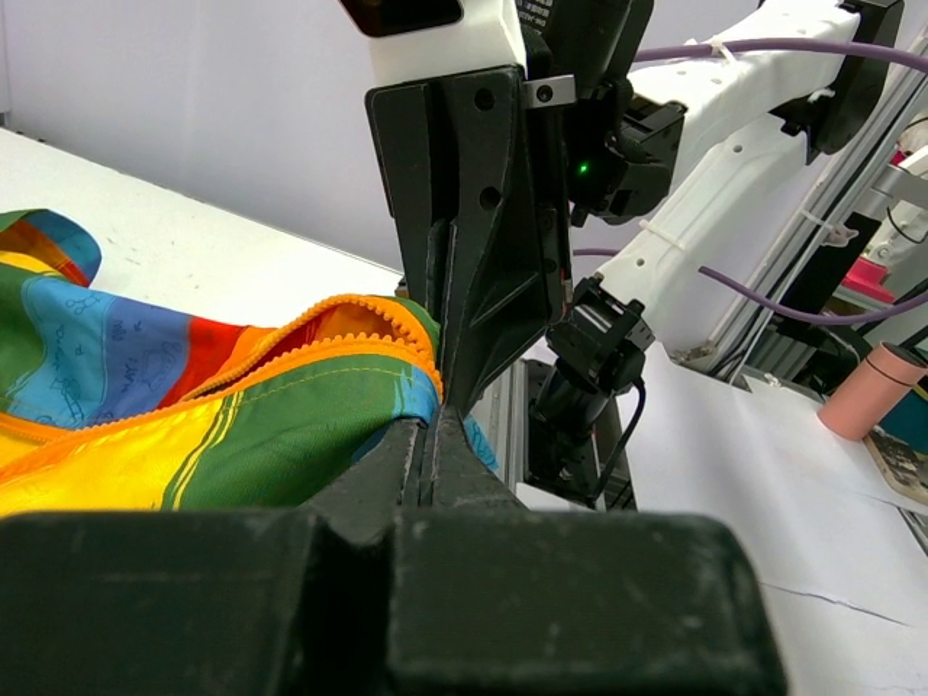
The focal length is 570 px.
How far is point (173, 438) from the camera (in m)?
0.146
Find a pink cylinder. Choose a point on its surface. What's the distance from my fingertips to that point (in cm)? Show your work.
Where the fingertips would meet: pixel (432, 417), depth ≈ 14.9 cm
Pink cylinder: pixel (891, 370), depth ≈ 74.0 cm
Forward = object depth - fingertip depth = 74.0 - 14.9 = 59.1 cm
Right of the fingertips ≈ 58.2 cm
Down from the fingertips ≈ 0.5 cm
Straight-line distance = sqrt(forward^2 + right^2 + down^2) = sqrt(59.1^2 + 58.2^2 + 0.5^2) = 82.9 cm
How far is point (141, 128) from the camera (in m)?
0.757
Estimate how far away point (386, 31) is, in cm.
17.9
